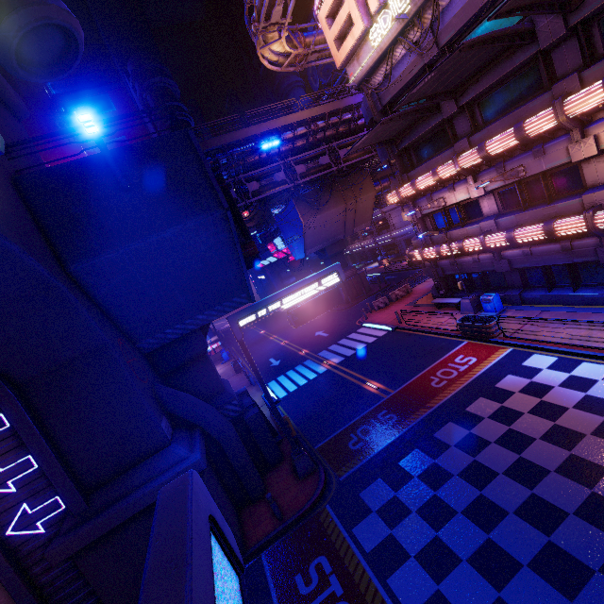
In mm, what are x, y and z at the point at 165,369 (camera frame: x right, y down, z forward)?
(-5768, 2854, 12773)

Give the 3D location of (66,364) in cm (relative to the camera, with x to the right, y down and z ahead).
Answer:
(-688, 183, 882)

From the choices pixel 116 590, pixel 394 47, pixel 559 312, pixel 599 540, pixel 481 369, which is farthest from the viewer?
pixel 394 47

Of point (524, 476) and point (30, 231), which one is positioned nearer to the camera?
point (30, 231)

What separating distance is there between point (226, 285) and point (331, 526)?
9320 mm

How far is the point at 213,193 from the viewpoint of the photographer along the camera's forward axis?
988 cm

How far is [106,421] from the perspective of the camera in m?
9.18

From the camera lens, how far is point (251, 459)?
13.6 m

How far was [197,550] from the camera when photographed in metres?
1.67

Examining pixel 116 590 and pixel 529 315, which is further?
pixel 529 315

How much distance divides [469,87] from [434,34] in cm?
336

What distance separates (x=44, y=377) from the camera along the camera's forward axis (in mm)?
8648

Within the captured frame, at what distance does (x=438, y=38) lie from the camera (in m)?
15.4

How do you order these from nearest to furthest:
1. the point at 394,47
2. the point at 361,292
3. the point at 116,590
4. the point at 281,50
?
the point at 116,590 < the point at 394,47 < the point at 281,50 < the point at 361,292

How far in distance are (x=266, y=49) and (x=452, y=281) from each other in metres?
23.9

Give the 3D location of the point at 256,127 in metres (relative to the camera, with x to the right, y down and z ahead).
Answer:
(-3.78, -14.38, 24.94)

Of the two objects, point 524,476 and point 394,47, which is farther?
point 394,47

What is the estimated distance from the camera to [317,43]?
2708 cm

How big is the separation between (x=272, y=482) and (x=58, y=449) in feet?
25.9

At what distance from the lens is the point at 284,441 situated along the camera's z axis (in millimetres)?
15398

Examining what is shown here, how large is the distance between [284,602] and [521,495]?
7210mm

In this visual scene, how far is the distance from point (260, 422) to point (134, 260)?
8.58m

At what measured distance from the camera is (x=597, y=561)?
6488mm
